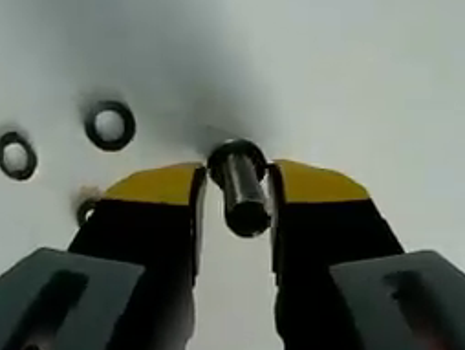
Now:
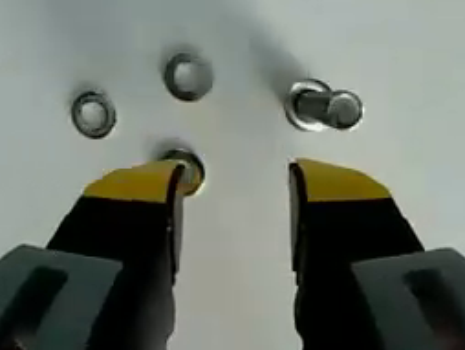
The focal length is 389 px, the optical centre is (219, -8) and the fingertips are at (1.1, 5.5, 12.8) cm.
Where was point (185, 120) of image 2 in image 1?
[107, 166]
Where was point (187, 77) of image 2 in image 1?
[108, 127]
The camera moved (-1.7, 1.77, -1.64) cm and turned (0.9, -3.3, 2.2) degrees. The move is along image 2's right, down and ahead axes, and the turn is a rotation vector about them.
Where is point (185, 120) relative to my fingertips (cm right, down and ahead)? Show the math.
Match in image 1: (107, 166)
Lens distortion: too large to triangulate
Depth by eye ≈ 14.1 cm
Right of the camera ≈ -1.3 cm
Down from the camera ≈ 4.8 cm
From the fingertips = (right, down, depth) − fingertips = (-1.3, 4.8, 14.1) − (1.1, 5.5, 12.8) = (-2.4, -0.7, 1.3) cm
Would the fingertips close on that exact spot? maybe
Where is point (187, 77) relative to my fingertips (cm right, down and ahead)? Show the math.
Match in image 1: (108, 127)
Lens distortion: too large to triangulate
Depth by eye ≈ 14.5 cm
Right of the camera = (x − centre x) × depth / focal length = (187 − 219) × 14.5 / 389 = -1.2 cm
Down from the camera = (y − centre y) × depth / focal length = (77 − (-8)) × 14.5 / 389 = 3.2 cm
From the fingertips = (right, down, depth) − fingertips = (-1.2, 3.2, 14.5) − (1.1, 5.5, 12.8) = (-2.3, -2.3, 1.7) cm
Would the fingertips close on that exact spot? no
